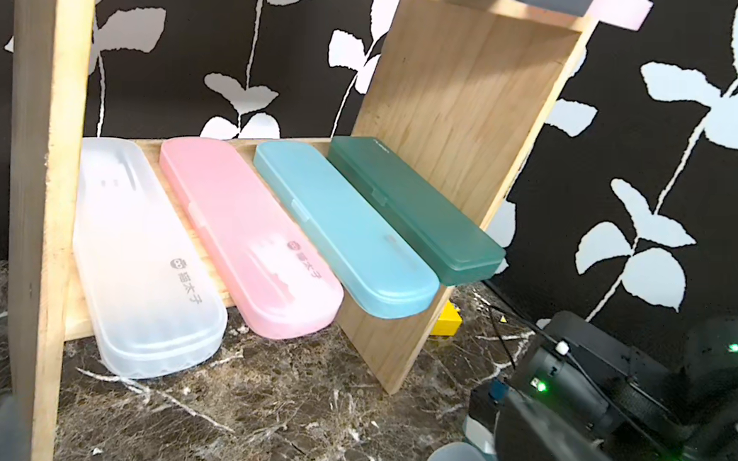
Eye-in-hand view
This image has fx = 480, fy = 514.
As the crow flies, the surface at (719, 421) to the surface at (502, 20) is 306 mm.
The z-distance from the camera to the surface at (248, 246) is 335 mm.
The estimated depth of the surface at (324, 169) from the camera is 468 mm.
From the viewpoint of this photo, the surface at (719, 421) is 330 mm away.
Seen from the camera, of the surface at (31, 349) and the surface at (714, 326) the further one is the surface at (714, 326).
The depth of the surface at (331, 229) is 392 mm.
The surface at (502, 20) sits 446 mm from the camera.
